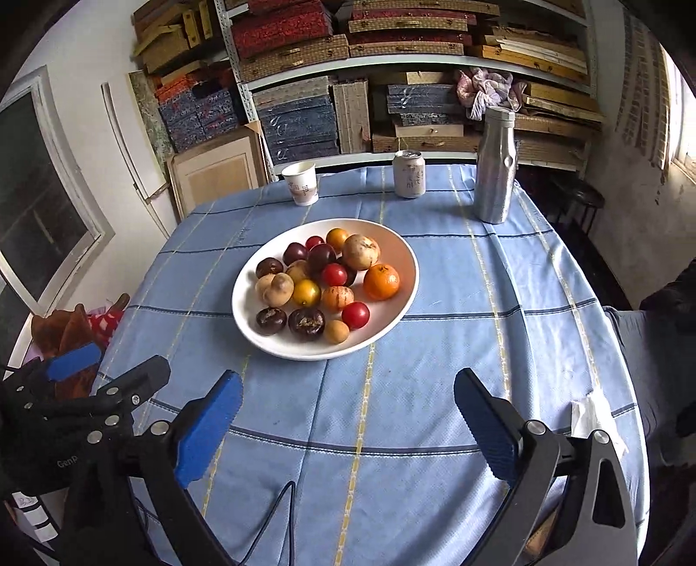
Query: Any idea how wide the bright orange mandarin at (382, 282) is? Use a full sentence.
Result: A gripper closing on the bright orange mandarin at (382, 282) needs an opening of about 4.6 centimeters.
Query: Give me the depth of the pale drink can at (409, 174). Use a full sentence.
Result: In this image, the depth of the pale drink can at (409, 174) is roughly 46.9 centimeters.
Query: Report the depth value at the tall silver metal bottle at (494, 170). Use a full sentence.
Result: The camera depth at the tall silver metal bottle at (494, 170) is 36.2 centimeters.
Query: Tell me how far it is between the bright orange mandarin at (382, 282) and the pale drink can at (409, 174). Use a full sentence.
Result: As the crow flies, the bright orange mandarin at (382, 282) to the pale drink can at (409, 174) is 27.3 centimeters.
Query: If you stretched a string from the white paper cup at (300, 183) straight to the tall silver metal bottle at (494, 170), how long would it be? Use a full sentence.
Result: The direct distance between the white paper cup at (300, 183) and the tall silver metal bottle at (494, 170) works out to 37.3 centimeters.
